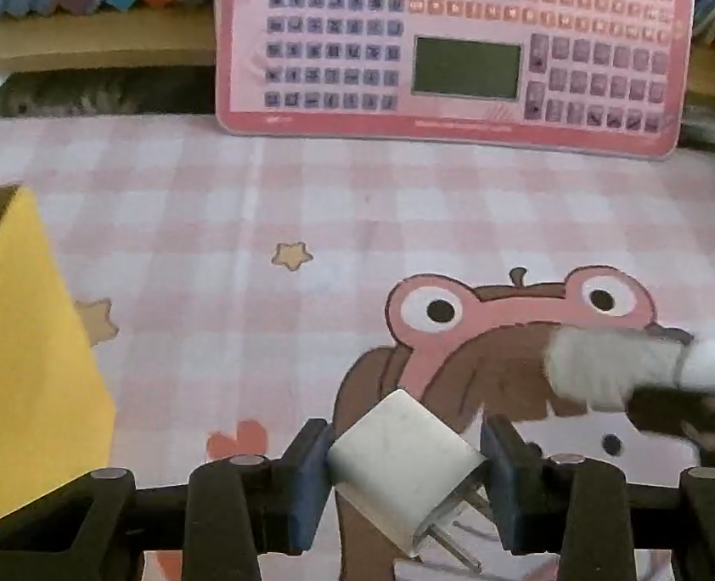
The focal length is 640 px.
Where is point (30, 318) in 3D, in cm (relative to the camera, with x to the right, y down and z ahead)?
(-9.5, 0.8, 16.7)

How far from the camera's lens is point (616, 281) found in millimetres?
319

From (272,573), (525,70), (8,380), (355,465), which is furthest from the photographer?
(525,70)

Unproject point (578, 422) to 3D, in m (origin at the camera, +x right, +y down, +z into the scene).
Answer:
(0.095, 0.058, 0.257)

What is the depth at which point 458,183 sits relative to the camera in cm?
37.0

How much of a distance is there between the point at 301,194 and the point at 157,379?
14.1 cm

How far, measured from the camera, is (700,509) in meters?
0.076

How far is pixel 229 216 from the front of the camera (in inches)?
13.34

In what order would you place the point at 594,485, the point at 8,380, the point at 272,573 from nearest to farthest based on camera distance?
the point at 594,485, the point at 8,380, the point at 272,573

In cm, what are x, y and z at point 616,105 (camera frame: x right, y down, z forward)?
(17.3, -12.5, 38.8)

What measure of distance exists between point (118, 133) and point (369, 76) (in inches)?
6.65

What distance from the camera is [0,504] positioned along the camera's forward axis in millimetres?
136

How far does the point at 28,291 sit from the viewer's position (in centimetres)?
16.7

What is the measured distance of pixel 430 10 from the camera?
0.363m

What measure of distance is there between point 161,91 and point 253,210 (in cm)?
19.8

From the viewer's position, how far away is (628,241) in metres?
0.341

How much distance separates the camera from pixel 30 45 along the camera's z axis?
40.7cm

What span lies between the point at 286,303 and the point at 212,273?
42 mm

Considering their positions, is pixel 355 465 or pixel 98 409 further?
pixel 98 409

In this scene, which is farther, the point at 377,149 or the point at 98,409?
the point at 377,149

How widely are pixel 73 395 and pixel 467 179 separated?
258mm

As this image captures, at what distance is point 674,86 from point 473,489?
1.222 feet

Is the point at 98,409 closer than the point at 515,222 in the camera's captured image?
Yes
